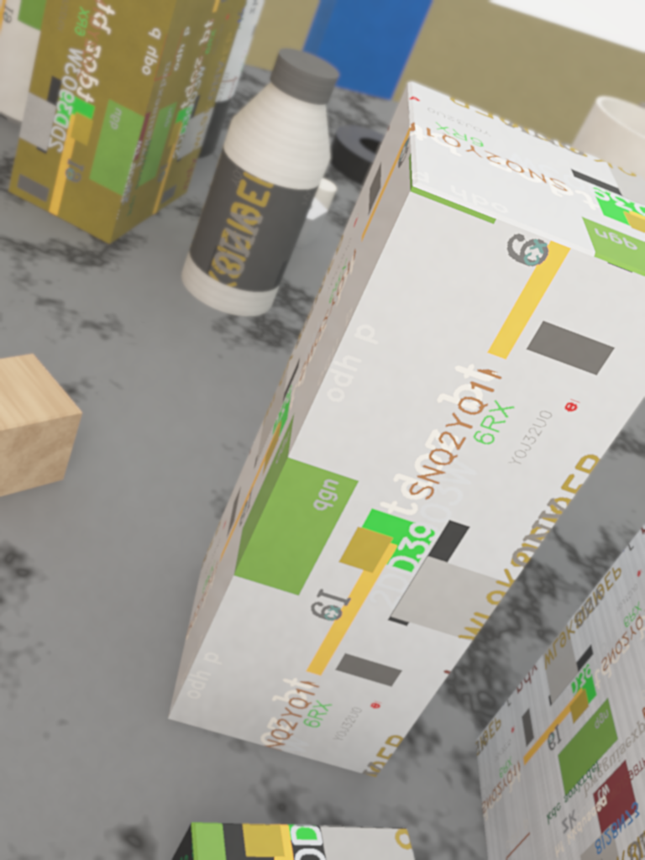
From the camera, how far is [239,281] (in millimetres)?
497

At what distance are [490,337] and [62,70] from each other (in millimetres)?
341

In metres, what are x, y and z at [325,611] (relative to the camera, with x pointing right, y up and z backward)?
(0.001, -0.051, -0.276)

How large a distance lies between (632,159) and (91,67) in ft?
1.274

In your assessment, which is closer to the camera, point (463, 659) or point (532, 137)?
point (532, 137)

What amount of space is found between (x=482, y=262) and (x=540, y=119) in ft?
12.494

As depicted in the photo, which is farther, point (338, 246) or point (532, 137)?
point (338, 246)

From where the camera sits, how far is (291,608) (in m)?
0.276

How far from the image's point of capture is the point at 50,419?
1.126 feet

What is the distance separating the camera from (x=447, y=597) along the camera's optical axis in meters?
0.270

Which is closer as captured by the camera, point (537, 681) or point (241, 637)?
point (241, 637)

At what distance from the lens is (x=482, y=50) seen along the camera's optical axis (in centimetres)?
429.4

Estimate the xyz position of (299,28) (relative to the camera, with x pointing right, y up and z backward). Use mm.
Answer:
(-82, 1425, -3497)

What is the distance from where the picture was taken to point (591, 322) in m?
0.218

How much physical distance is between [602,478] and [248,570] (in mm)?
302

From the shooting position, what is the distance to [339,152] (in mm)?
711

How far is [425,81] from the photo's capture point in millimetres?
3568
